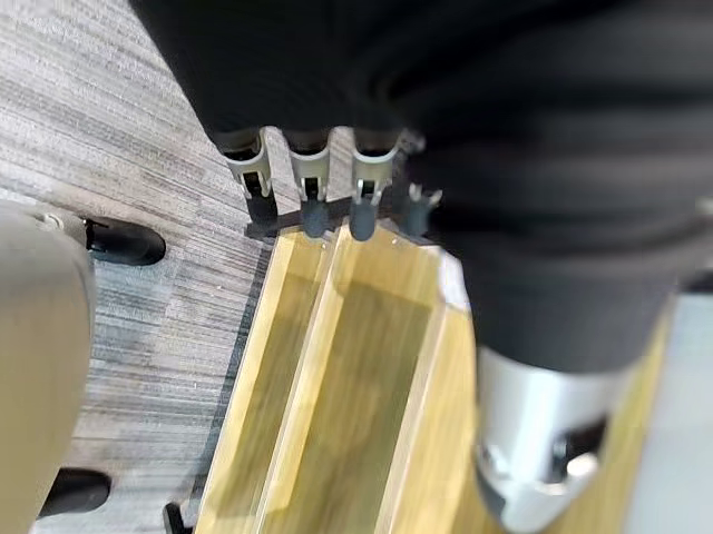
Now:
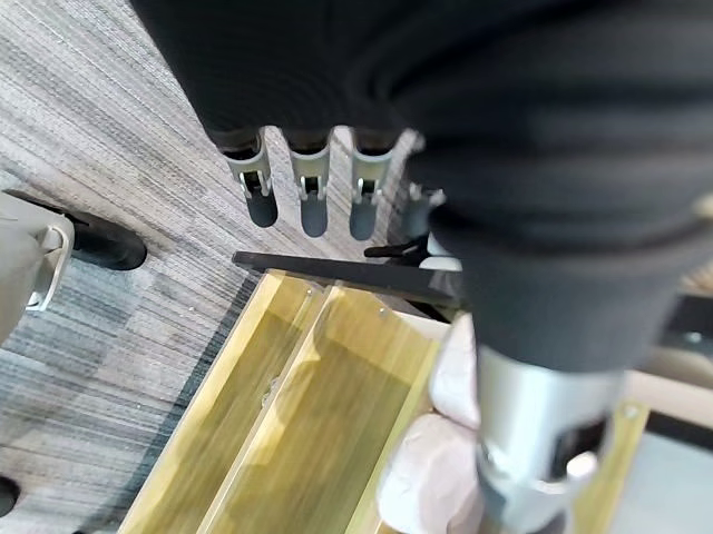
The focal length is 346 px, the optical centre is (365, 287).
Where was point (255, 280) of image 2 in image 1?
[270, 248]
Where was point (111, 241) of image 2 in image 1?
[132, 239]
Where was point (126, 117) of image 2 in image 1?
[114, 118]
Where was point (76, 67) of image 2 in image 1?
[58, 81]
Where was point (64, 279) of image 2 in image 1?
[101, 283]
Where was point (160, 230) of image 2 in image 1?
[173, 220]
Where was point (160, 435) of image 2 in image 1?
[221, 406]
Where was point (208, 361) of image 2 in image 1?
[246, 332]
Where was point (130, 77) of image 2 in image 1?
[108, 77]
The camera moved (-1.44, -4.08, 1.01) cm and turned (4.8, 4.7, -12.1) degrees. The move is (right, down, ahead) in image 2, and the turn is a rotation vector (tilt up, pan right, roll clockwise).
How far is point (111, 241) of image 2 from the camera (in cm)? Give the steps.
Same point in image 1: (132, 239)
Lens distortion: small
Corrected for the turn = (132, 239) rotated by (-4.8, -4.7, 12.1) degrees = (106, 213)
Disparity in y = 213 - 241 = -28 px
Pixels from centre = 213 - 287 = -74 px
Depth = (focal length × move down - pixels from centre × move ahead) / disparity = (346 × (-4.08) - (-74) × 1.01) / (-28) = (-1411.68 - (-74.74)) / (-28) = -1336.94 / (-28) = 47.7 cm
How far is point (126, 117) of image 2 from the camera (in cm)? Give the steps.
Same point in image 1: (114, 118)
Lens distortion: small
Corrected for the turn = (114, 118) rotated by (-4.8, -4.7, 12.1) degrees = (120, 92)
Disparity in y = 92 - 117 = -25 px
Pixels from centre = 92 - 287 = -195 px
Depth = (focal length × move down - pixels from centre × move ahead) / disparity = (346 × (-4.08) - (-195) × 1.01) / (-25) = (-1411.68 - (-196.95)) / (-25) = -1214.73 / (-25) = 48.6 cm
